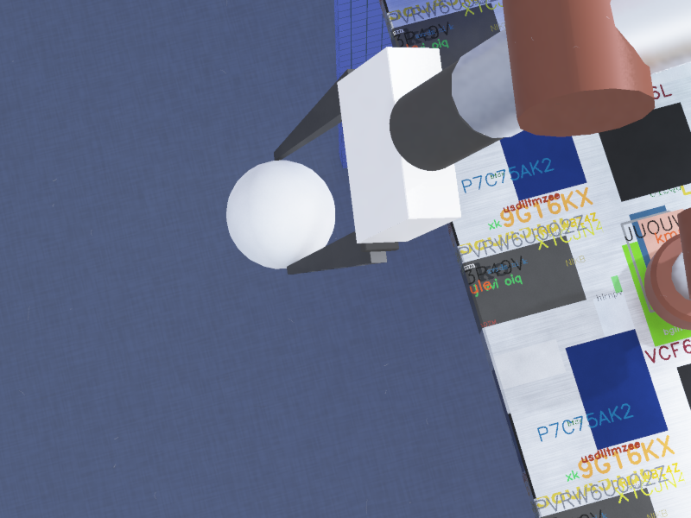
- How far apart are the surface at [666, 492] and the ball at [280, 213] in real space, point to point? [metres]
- approximately 0.47m
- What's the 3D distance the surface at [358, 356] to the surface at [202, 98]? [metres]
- approximately 0.43m
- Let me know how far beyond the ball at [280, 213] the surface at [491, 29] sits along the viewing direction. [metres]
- approximately 0.40m
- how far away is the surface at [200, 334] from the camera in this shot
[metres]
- approximately 2.08m
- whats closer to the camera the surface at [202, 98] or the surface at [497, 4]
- the surface at [497, 4]
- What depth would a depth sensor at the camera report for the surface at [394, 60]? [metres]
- approximately 0.77m
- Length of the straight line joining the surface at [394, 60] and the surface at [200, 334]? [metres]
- approximately 1.35m
